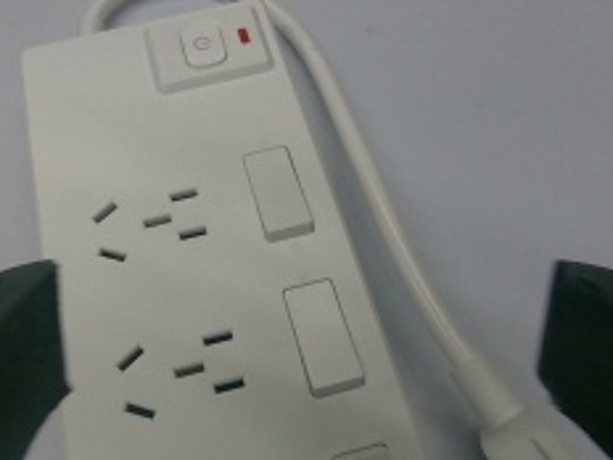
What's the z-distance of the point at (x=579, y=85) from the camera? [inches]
Maybe 8.8 inches.
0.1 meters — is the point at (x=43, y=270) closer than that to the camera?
yes
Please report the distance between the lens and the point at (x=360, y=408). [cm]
I'd estimate 14.2 centimeters.
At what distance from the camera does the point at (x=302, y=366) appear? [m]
It's 0.146 meters away.
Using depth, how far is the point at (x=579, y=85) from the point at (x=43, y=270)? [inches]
Just about 8.1 inches.
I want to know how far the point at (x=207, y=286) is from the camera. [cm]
15.4 centimeters or so.
